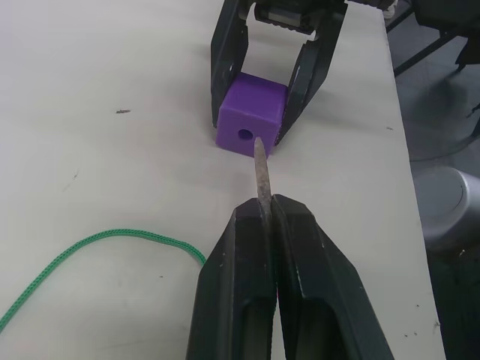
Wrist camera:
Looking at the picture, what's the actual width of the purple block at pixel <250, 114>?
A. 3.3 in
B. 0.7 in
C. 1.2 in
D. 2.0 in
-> C
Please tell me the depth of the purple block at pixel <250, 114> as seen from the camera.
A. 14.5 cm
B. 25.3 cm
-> A
